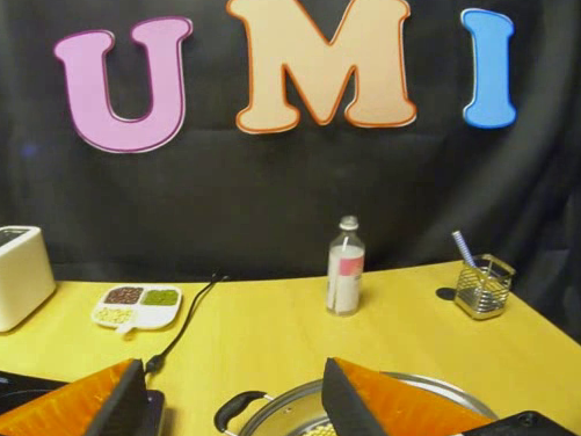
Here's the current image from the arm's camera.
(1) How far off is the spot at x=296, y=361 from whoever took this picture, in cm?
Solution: 49.3 centimeters
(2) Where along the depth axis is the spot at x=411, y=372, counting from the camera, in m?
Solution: 0.456 meters
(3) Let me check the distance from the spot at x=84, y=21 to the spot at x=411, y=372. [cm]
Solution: 90.9 centimeters
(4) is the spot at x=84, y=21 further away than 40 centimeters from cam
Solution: yep
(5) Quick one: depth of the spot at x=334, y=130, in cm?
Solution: 67.2 centimeters
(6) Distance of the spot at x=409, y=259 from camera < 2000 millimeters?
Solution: yep
